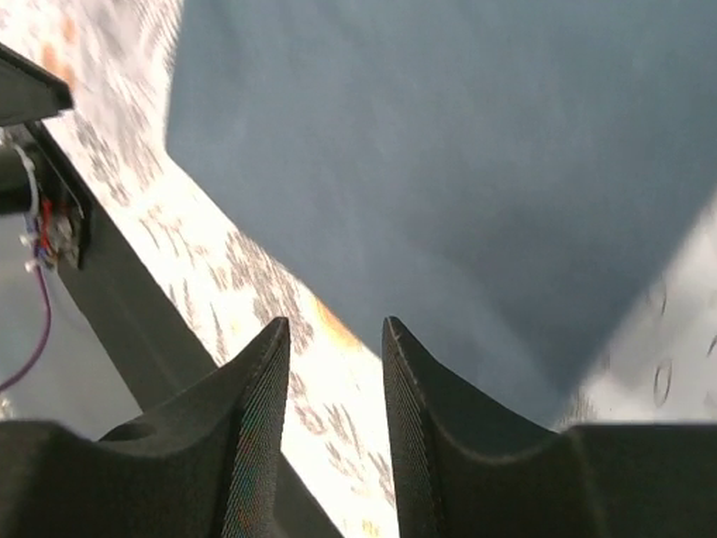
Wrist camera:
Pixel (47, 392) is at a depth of 0.626 meters.
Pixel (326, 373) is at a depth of 0.266 meters.
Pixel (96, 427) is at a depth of 0.522 meters.
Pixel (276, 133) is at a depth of 0.257 meters.
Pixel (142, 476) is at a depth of 0.044 meters.
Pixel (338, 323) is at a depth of 0.252 meters.
